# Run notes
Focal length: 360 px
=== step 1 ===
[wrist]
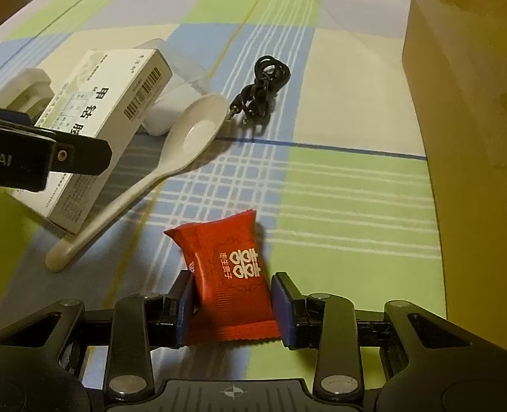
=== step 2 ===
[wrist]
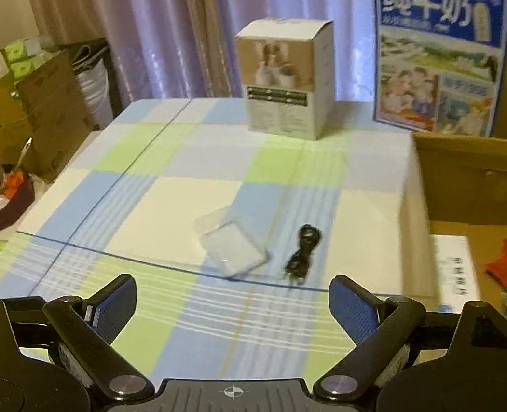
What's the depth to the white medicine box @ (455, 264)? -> Approx. 34.6 centimetres
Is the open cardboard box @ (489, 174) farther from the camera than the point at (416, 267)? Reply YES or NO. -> YES
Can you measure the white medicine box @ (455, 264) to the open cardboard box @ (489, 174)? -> Approx. 11.8 centimetres
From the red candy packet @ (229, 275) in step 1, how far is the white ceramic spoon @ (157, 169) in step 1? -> Approx. 10.9 centimetres
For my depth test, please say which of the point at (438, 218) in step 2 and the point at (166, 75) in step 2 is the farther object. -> The point at (166, 75) in step 2
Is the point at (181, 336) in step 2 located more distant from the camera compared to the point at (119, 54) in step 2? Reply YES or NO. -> NO
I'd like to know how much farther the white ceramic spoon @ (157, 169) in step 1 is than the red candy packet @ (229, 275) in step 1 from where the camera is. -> Approx. 8.2 centimetres
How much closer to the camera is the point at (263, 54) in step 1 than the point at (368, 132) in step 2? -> 30.3 centimetres
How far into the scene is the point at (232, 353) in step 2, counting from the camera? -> Approx. 34.1 centimetres
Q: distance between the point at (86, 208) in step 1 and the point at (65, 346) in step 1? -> Approx. 13.0 centimetres
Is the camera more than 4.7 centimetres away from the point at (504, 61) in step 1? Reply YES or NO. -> YES
